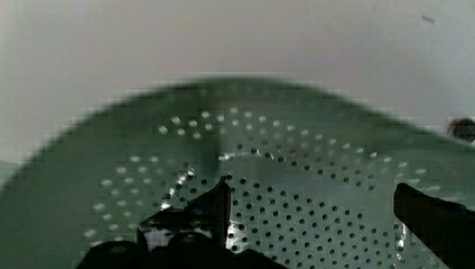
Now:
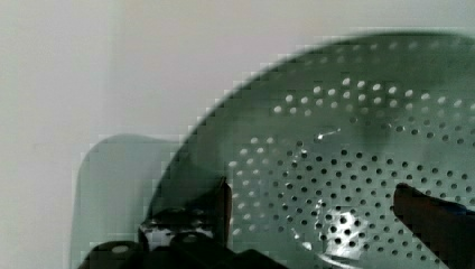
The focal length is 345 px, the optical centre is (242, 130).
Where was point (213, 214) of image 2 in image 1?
on the gripper
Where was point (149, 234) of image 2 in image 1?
on the gripper
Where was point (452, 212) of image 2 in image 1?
on the gripper
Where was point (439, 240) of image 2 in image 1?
on the gripper
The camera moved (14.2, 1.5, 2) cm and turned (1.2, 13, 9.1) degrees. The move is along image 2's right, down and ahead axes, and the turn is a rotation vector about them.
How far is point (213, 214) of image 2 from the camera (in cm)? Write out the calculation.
In image 1: it moves with the camera, so can't triangulate
Depth by eye ≈ 12.2 cm
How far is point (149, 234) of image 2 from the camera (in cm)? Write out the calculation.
In image 1: it moves with the camera, so can't triangulate
Depth by eye ≈ 11.0 cm
